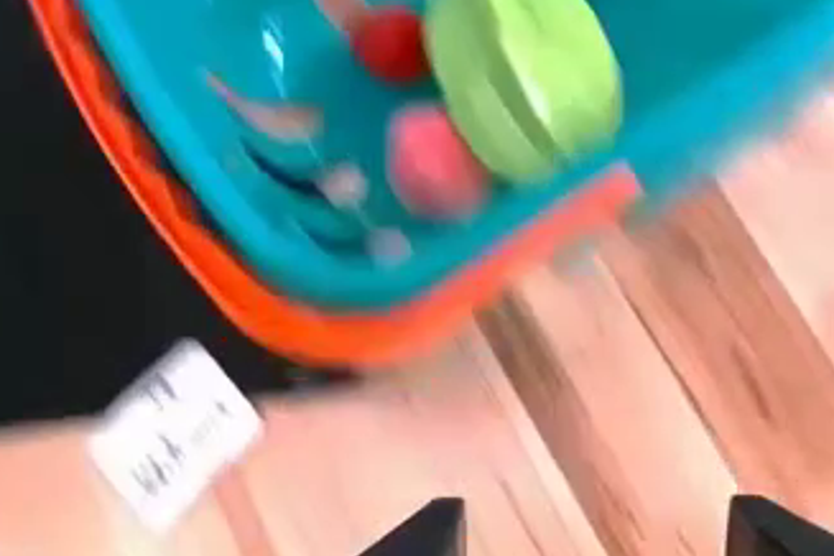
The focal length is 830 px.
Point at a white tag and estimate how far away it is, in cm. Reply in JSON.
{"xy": [182, 427], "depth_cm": 25.8}
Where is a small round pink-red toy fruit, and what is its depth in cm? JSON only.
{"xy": [437, 172], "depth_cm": 24.8}
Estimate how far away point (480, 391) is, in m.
0.257
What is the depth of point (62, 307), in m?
0.259
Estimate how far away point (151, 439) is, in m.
0.259
